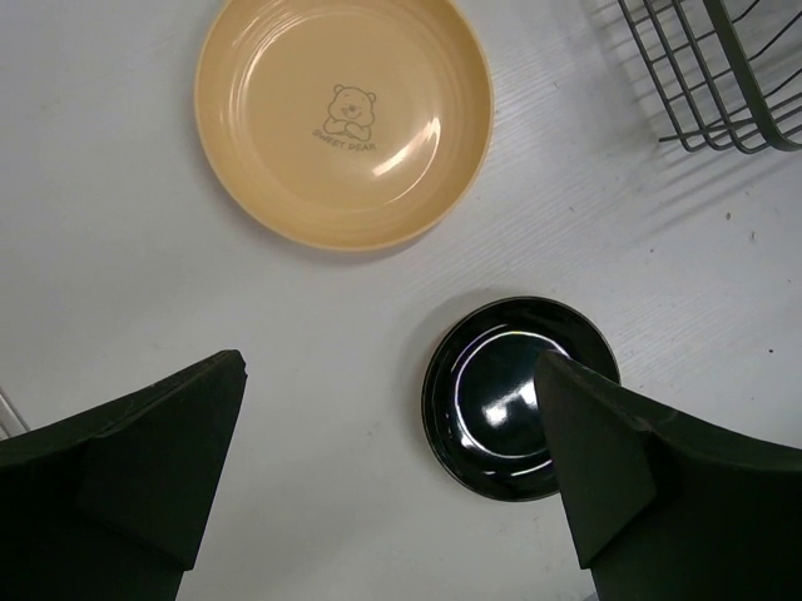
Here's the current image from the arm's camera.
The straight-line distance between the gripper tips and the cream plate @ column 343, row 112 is 253 mm.
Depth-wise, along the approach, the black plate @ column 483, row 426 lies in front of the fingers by 79 mm.
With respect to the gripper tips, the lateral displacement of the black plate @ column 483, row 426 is 64 mm right.
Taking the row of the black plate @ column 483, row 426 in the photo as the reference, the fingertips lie above it.
